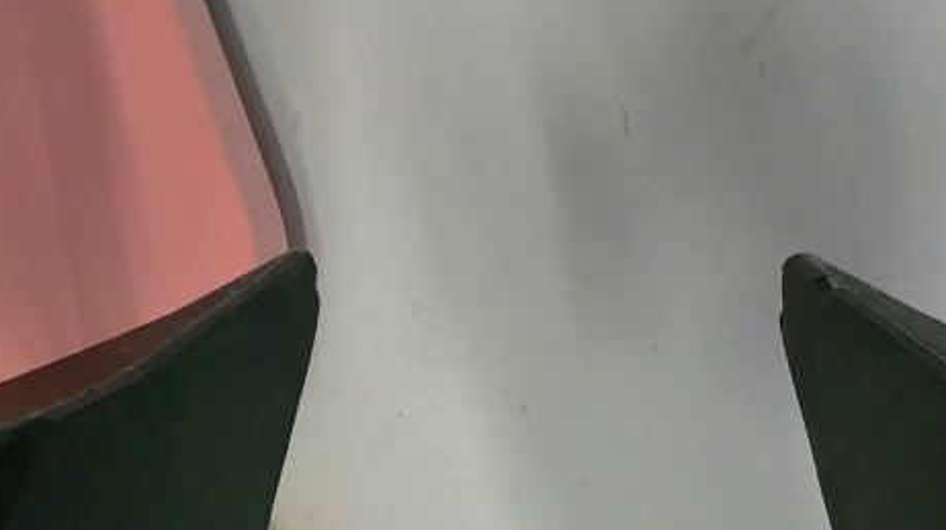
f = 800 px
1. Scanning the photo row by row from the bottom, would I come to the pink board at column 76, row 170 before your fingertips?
no
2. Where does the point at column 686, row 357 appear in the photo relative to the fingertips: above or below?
below
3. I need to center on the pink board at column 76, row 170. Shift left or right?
left
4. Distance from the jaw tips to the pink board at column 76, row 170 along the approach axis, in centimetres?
9.9 cm
